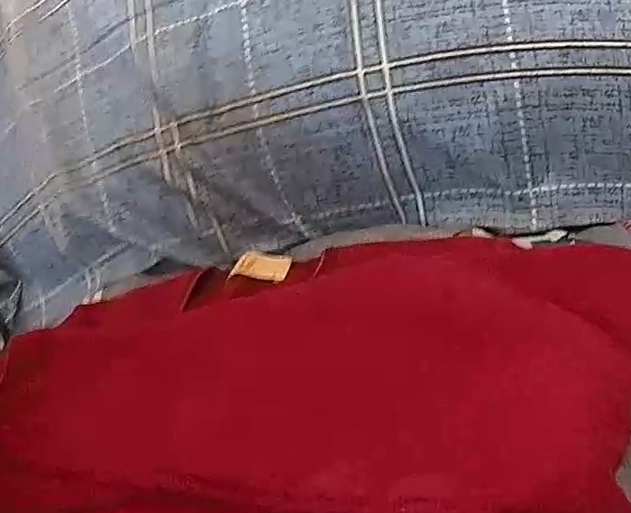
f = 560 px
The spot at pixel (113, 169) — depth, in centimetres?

39.9 centimetres.

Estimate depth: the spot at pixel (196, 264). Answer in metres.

0.413 metres.

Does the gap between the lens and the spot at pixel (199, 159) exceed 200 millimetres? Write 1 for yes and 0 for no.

1

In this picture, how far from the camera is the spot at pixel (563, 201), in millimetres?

302 millimetres.

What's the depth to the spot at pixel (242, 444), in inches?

7.9 inches.

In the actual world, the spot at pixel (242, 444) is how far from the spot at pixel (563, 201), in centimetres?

22.5 centimetres.

